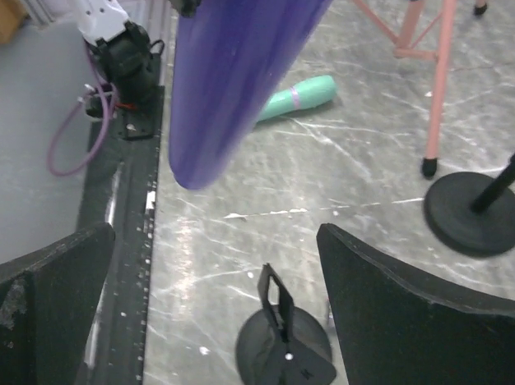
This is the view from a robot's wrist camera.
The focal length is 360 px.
[INFO] axial distance tip to the clip stand at x=473, y=208: 0.182 meters
[INFO] lateral correction for the clip stand at x=473, y=208: right: 0.311 meters
